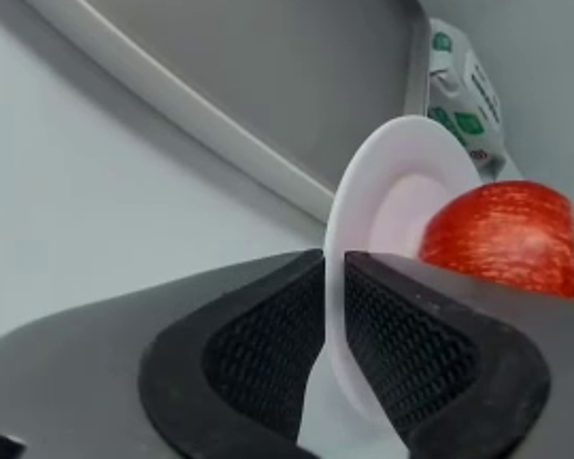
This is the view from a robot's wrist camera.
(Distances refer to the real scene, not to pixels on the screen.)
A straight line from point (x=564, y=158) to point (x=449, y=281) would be 37 in long.
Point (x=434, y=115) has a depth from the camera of 12 in.
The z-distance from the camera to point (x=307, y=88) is 7 in.
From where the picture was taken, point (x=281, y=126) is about 7 in away.
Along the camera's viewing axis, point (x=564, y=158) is 27 in out.
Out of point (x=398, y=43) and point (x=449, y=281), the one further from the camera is point (x=398, y=43).
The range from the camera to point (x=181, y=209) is 6 in.
